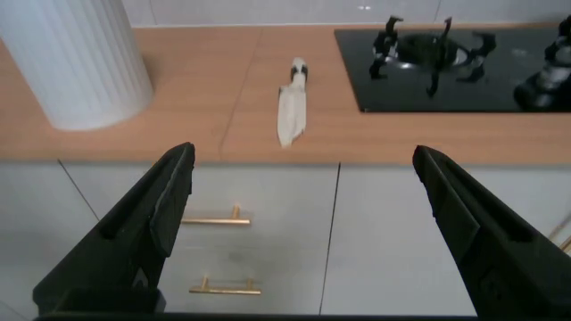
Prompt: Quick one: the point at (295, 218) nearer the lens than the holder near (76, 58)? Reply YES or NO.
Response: NO

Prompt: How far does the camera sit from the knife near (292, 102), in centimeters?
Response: 42.6 cm

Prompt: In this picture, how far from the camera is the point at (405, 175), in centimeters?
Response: 39.1 cm

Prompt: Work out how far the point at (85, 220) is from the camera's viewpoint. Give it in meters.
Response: 0.492 m

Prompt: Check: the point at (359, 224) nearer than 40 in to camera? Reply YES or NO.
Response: YES

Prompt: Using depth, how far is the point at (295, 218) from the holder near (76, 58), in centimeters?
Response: 36.8 cm

